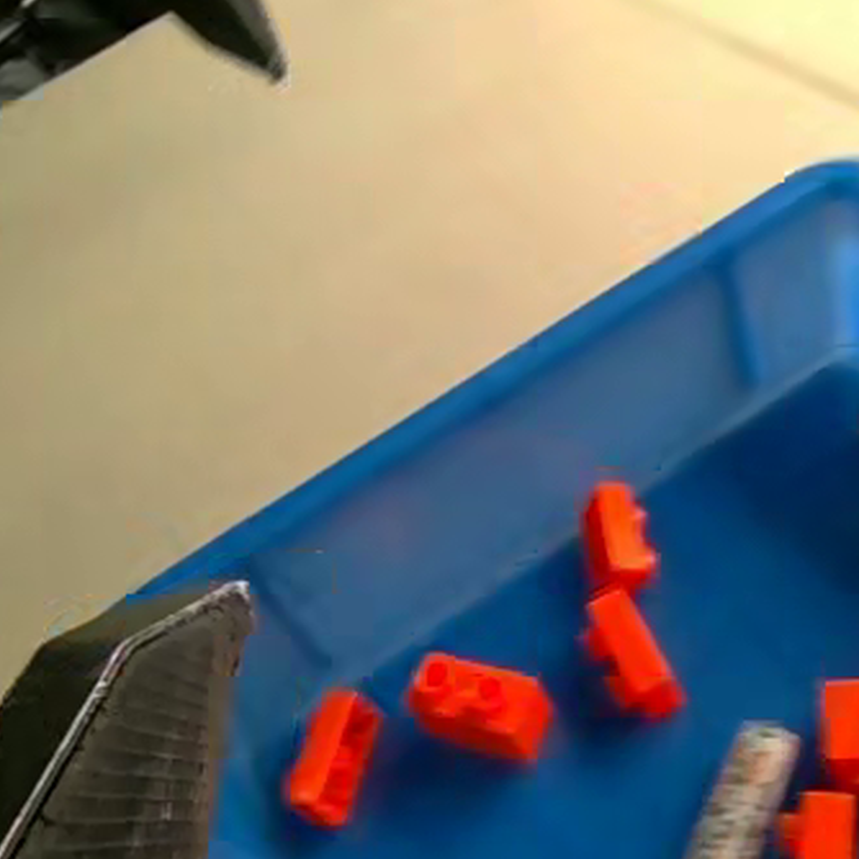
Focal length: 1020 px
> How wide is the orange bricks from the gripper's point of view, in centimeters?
2.2 centimeters
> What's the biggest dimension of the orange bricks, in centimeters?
3.4 centimeters
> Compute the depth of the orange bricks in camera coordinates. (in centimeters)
23.7 centimeters
